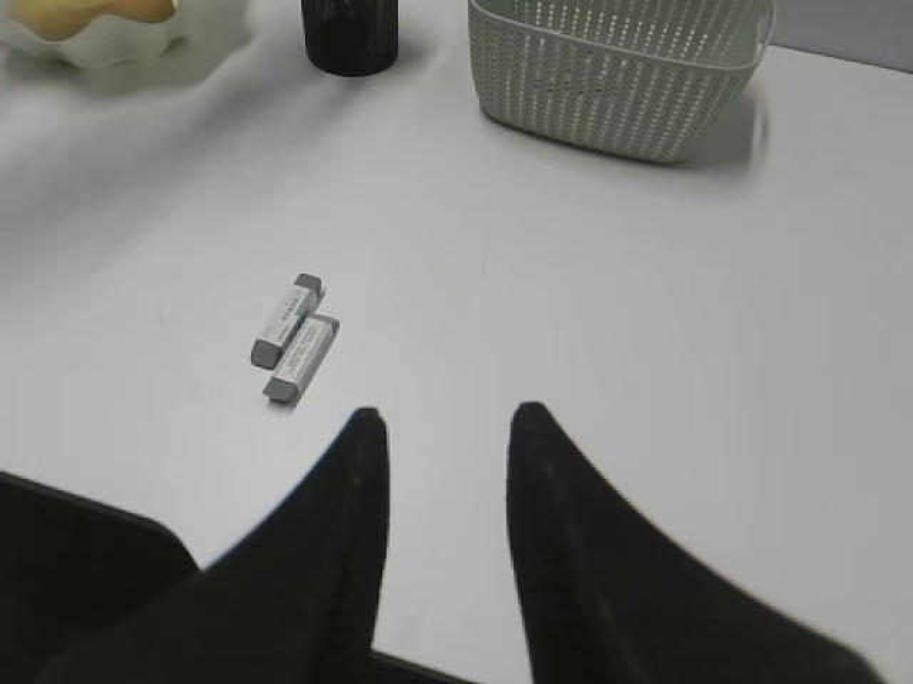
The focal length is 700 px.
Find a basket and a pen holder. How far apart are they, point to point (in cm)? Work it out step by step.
Basket: pixel (619, 77), depth ≈ 44.0 cm
Pen holder: pixel (350, 34), depth ≈ 52.3 cm
Difference in the image plane ≈ 19.1 cm
Depth difference = 52.3 - 44.0 = 8.3 cm
Straight-line distance = sqrt(difference in the image plane^2 + depth difference^2) = sqrt(19.1^2 + 8.3^2) = 20.8 cm
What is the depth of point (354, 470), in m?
0.093
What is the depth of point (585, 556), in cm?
7.5
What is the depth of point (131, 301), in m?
0.399
